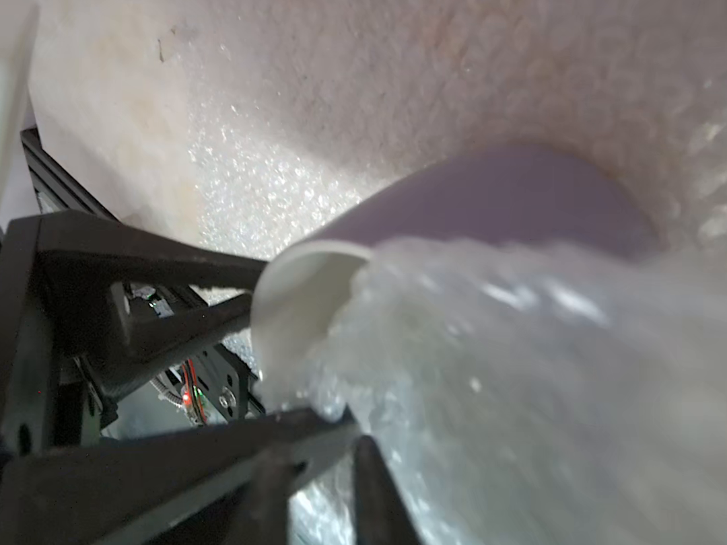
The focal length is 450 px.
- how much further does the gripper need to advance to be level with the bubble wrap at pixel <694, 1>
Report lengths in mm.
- About 56 mm
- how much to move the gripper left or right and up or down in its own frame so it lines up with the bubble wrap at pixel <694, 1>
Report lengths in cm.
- Right 8.8 cm and up 8.1 cm
